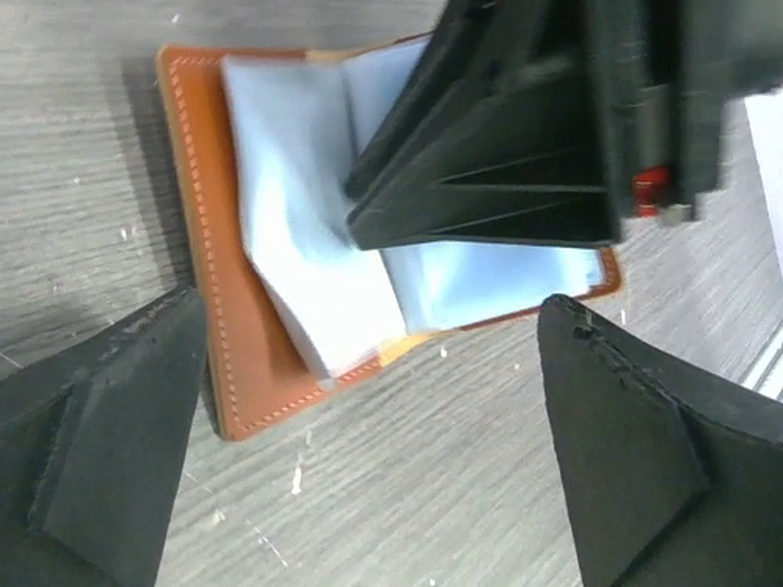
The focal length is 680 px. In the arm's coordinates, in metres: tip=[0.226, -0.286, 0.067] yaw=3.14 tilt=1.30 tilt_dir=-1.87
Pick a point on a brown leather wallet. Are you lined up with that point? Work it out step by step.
Brown leather wallet: at (267, 388)
Spot straight below the gripper: (241, 329)
Error right in the image ≈ 0.012 m
Error up in the image ≈ -0.015 m
Image right, in the arm's axes = (cos(yaw), sin(yaw)) = (cos(3.14), sin(3.14)) = (-1.000, 0.002)
Image up, in the arm's axes = (-sin(yaw), cos(yaw)) = (-0.002, -1.000)
Move = error right × image right + error up × image up = 0.012 × (-1.000, 0.002) + (-0.015) × (-0.002, -1.000) = (-0.012, 0.015) m
New position = tip + move = (0.226, -0.286) + (-0.012, 0.015) = (0.214, -0.271) m
Distance to move = √((-0.012)² + 0.015²) = 0.019 m
Lined up (within 0.02 m)? 0.019 < 0.02, so yes
